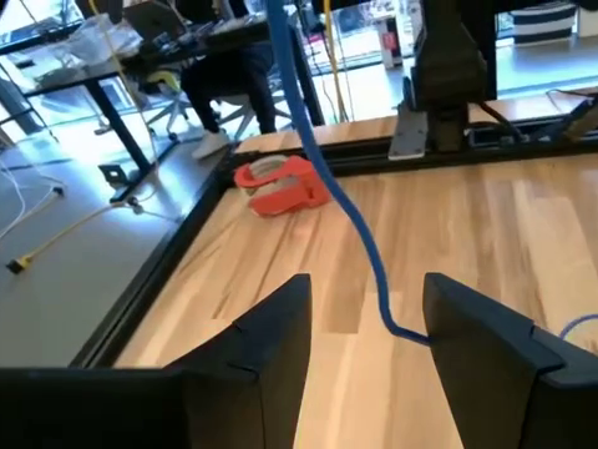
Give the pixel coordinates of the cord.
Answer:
[346, 205]

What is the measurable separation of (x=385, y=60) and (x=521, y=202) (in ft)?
9.639

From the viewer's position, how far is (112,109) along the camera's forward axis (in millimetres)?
2724

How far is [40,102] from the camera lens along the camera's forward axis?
4.014 meters

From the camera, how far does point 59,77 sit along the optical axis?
7.521ft

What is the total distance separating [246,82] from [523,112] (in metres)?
1.884

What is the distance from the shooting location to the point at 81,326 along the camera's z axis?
6.166ft

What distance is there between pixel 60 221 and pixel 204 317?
278.4 centimetres

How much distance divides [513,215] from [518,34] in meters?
2.727

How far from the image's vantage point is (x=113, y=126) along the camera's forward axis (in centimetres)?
278.7

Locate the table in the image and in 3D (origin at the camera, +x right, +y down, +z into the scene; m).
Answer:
(571,237), at (0.278, 0.013, 0.392)

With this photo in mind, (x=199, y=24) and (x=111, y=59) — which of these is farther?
(x=111, y=59)

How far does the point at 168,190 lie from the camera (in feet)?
8.932

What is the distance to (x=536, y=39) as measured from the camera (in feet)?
8.291

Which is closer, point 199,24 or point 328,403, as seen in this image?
point 328,403

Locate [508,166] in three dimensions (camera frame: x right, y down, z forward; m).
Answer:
(0.274, -0.076, 0.508)

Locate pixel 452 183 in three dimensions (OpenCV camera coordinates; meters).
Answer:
(0.202, -0.053, 0.517)

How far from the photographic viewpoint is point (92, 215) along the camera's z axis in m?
2.745

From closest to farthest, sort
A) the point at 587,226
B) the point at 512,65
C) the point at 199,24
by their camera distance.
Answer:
the point at 587,226
the point at 199,24
the point at 512,65
